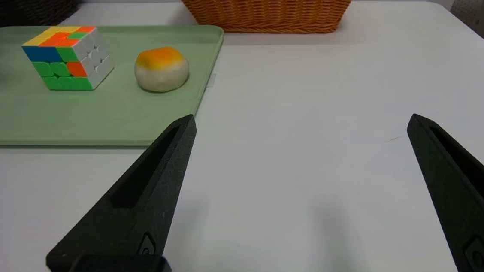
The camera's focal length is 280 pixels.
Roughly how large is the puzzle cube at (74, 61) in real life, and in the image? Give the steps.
True span ≈ 8.7 cm
Endpoints: (52, 26), (91, 89)
Span in the image = sqrt((91 - 52)^2 + (89 - 26)^2) = 74 px
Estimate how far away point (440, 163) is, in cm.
9.2
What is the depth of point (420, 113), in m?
0.302
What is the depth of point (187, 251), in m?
0.191
